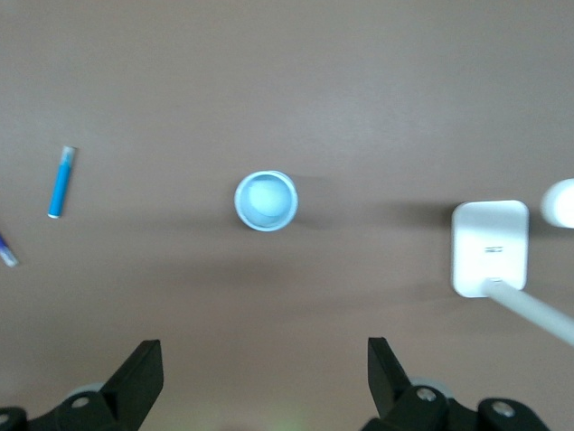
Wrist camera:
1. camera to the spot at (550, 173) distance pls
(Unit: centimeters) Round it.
Close to 58 cm.
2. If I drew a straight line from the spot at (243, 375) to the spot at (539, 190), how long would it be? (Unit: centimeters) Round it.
Close to 62 cm.
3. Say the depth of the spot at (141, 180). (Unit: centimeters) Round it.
About 62 cm.
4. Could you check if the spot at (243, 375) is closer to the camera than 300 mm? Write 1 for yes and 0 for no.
0
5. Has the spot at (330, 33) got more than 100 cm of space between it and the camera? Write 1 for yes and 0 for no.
0
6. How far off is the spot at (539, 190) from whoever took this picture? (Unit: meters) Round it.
Maybe 0.59 m.
